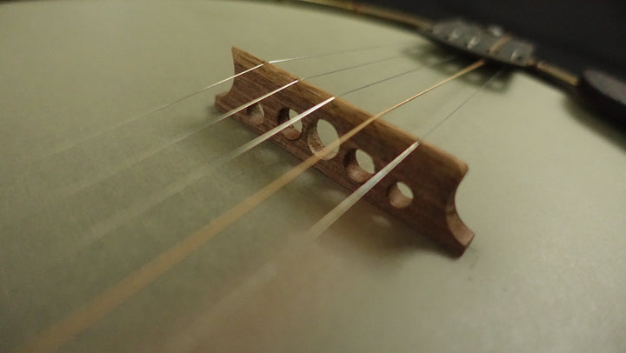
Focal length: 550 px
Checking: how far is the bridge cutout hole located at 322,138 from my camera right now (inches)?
approx. 5.4 inches
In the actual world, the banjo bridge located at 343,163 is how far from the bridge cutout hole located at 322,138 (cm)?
approx. 1.8 centimetres
